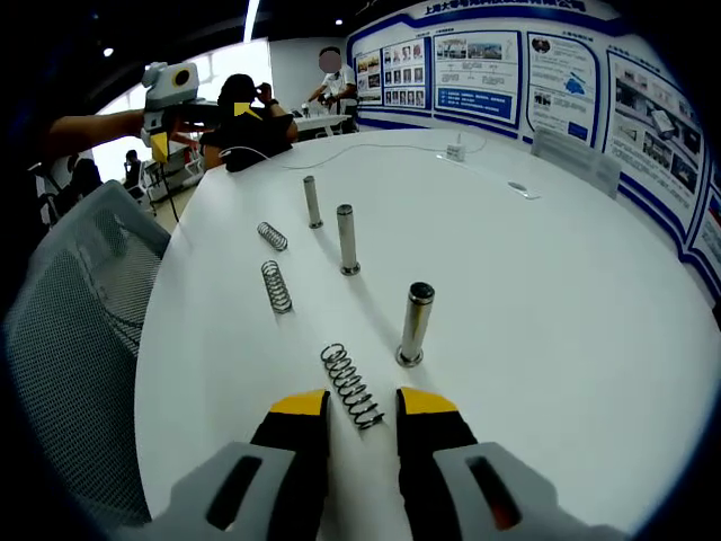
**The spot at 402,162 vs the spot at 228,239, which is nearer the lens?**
The spot at 228,239

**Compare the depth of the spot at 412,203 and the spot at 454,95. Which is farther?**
The spot at 454,95

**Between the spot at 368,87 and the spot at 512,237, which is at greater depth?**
The spot at 368,87

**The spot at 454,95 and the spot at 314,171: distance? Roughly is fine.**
103 inches

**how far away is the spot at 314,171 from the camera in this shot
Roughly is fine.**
17 inches

